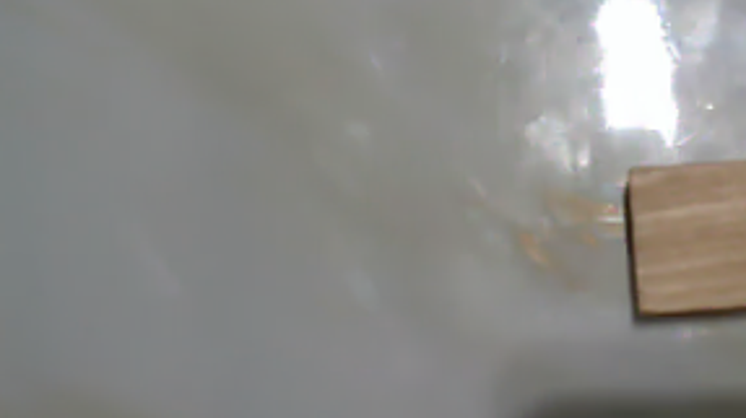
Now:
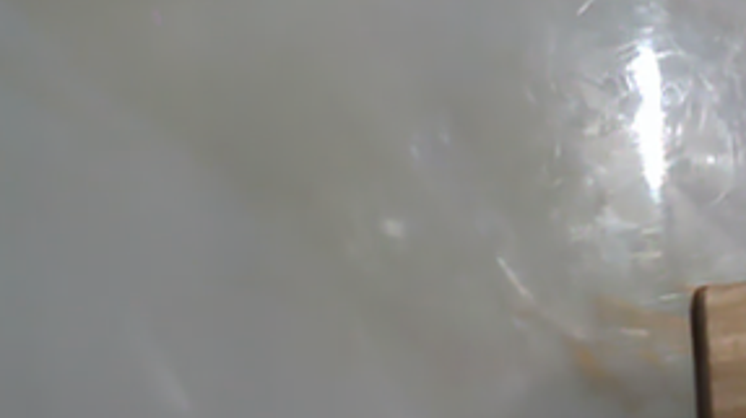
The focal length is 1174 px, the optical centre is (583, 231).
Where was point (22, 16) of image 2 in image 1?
out of view
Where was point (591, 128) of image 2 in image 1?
[533, 38]
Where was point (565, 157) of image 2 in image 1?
[510, 64]
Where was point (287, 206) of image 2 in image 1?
[261, 111]
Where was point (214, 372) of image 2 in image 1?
[199, 260]
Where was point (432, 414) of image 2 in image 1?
[395, 294]
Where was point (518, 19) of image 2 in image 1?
out of view
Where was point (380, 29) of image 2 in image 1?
out of view
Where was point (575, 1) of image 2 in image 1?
out of view
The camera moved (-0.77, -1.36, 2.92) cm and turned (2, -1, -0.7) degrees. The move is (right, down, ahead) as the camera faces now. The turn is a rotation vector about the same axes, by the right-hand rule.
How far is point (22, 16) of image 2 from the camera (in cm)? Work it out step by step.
Match in image 1: out of view, so can't triangulate
Estimated depth ≈ 24.1 cm
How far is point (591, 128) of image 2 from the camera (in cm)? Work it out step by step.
Match in image 1: (533, 38)
Lens distortion: small
Without the rotation = (533, 38) rotated by (-2, 1, 0.7) degrees = (556, 79)
Shift in y = 79 − 128 = -49 px
Pixels from centre = 79 − 231 = -152 px
Depth = (focal length × move down − pixels from centre × move ahead) / shift = (1174 × (-1.36) − (-152) × 2.92) / (-49) = (-1596.64 − (-443.84)) / (-49) = -1152.8 / (-49) = 23.5 cm
